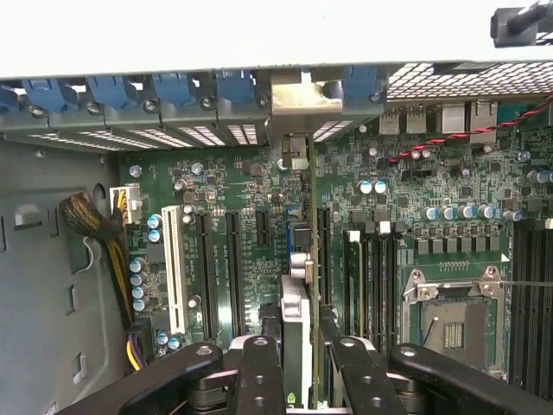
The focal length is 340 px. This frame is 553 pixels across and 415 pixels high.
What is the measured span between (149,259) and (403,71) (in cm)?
19.0

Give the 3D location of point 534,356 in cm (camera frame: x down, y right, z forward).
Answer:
(10.8, 19.3, 25.1)

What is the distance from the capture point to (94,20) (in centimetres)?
7.9

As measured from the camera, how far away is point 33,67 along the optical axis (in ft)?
0.262

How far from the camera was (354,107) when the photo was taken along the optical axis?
0.408ft

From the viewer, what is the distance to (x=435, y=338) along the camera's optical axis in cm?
24.7

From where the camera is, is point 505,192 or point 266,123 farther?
point 505,192

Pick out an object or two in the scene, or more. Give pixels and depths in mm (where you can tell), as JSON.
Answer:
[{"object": "CPU socket", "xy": [449, 316], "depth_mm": 245}, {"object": "gpu", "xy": [298, 298]}]

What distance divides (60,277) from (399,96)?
20.5cm

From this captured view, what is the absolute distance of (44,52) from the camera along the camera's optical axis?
3.13 inches

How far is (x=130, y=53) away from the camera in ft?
0.263

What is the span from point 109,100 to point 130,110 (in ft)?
0.033

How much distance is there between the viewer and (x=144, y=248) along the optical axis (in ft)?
0.769

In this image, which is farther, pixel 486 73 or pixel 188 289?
pixel 188 289

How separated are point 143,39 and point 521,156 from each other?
0.259 m

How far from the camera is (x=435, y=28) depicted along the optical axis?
82mm

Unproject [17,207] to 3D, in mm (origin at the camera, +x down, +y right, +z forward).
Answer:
(-2, -109, 143)

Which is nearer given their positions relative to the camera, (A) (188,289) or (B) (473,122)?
(B) (473,122)
